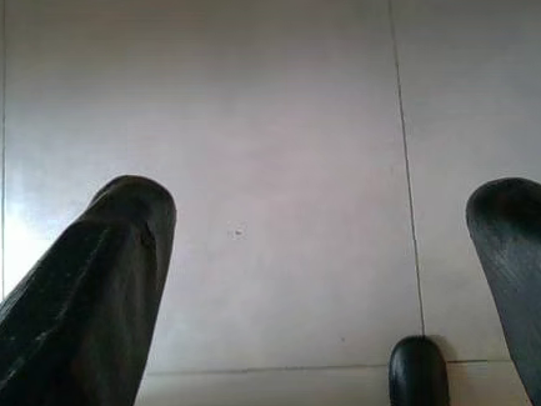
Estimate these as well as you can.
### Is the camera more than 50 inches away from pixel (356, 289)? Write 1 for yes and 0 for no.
0

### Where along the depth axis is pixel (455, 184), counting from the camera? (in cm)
Approximately 63.0 centimetres.

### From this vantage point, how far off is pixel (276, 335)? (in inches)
Approximately 26.0 inches.

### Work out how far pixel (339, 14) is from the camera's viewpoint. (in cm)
Approximately 66.4 centimetres.

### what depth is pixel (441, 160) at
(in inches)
Approximately 25.0 inches.

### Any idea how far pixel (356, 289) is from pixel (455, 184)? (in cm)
Approximately 18.1 centimetres.

